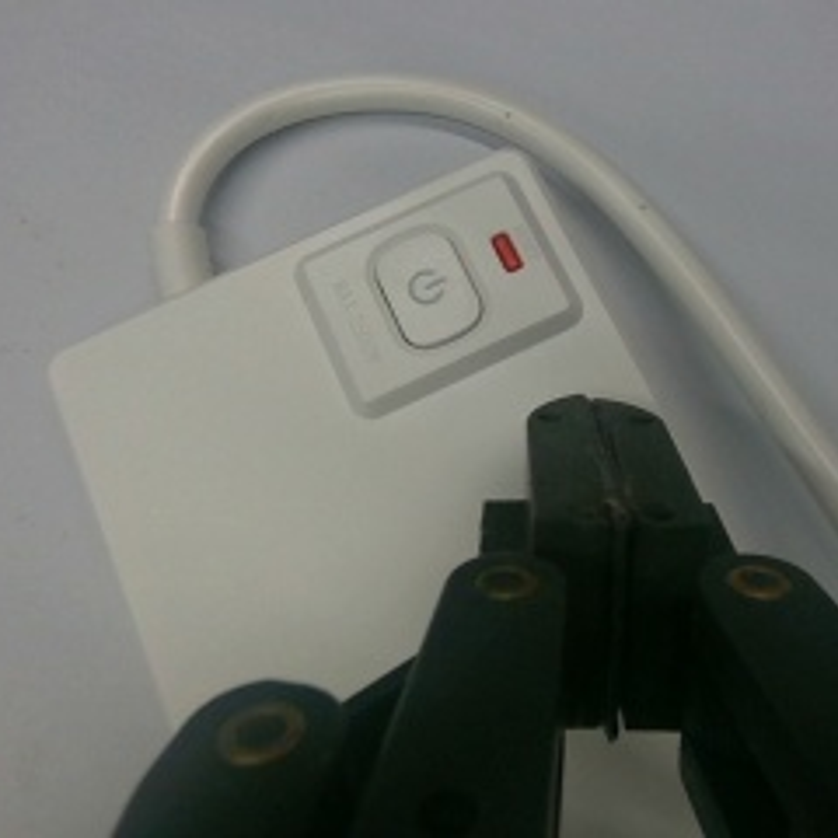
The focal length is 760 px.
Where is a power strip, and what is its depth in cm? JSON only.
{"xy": [295, 410], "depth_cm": 11.6}
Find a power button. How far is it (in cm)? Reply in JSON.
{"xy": [427, 288], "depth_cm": 11.7}
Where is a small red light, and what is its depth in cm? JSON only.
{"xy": [511, 260], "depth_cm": 11.8}
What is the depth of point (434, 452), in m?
0.11
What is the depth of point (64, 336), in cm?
14.6
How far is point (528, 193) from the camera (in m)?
0.12
